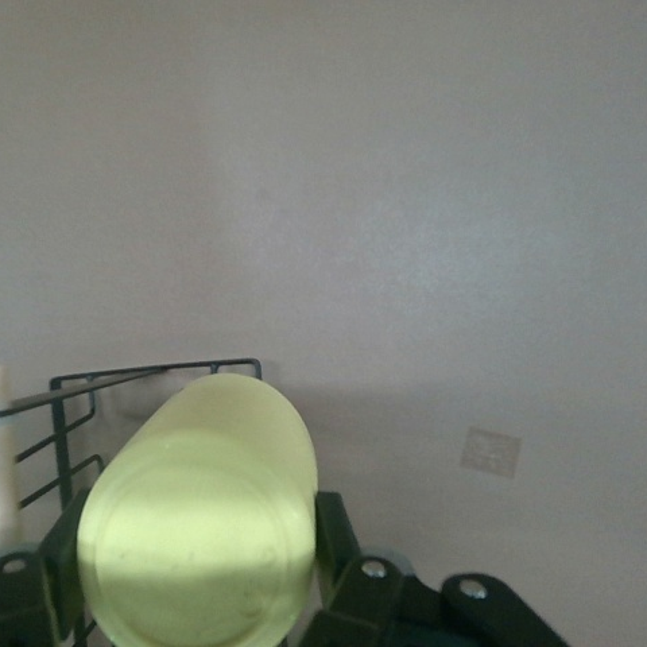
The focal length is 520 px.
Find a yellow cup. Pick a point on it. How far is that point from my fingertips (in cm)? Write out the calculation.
Where the fingertips would meet: pixel (213, 515), depth: about 16.4 cm
Yellow cup: pixel (197, 535), depth: about 12.3 cm
Forward = object depth - fingertip depth = 12.3 - 16.4 = -4.1 cm
Right of the fingertips: about -0.1 cm
Down from the fingertips: about -1.0 cm
Total distance = sqrt(forward^2 + right^2 + down^2) = sqrt((-4.1)^2 + (-0.1)^2 + (-1.0)^2) = 4.2 cm
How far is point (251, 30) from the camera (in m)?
0.32
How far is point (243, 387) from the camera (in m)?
0.20
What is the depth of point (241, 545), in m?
0.12
